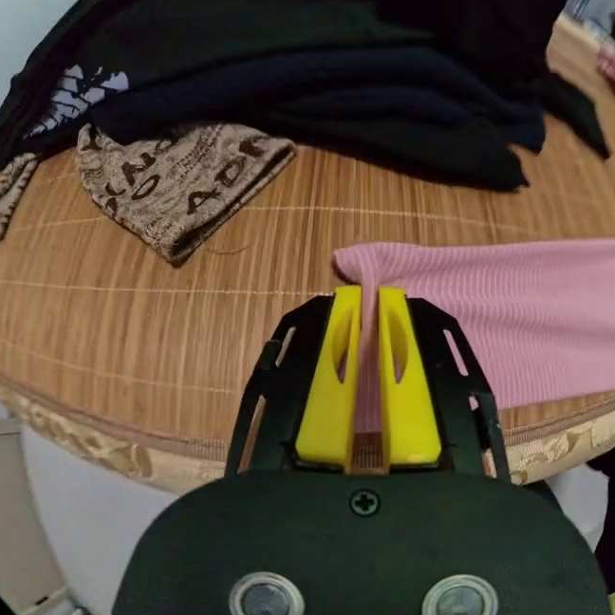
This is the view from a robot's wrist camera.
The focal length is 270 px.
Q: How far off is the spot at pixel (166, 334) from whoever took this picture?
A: The camera is 25.1 cm from the spot at pixel (166, 334).
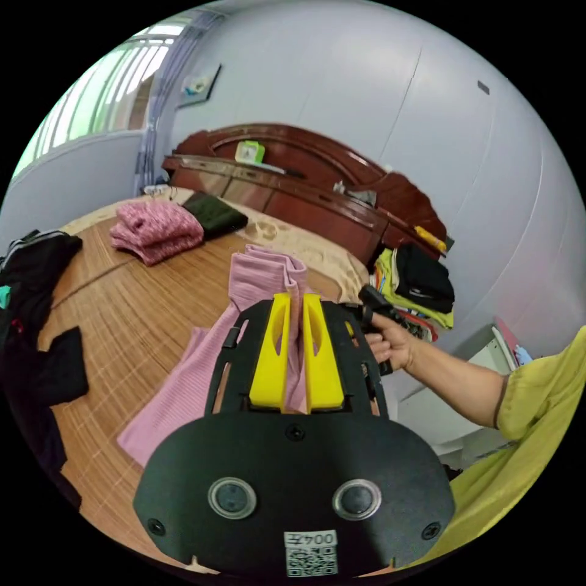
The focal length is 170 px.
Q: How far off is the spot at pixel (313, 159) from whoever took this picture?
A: The camera is 111.2 cm from the spot at pixel (313, 159).
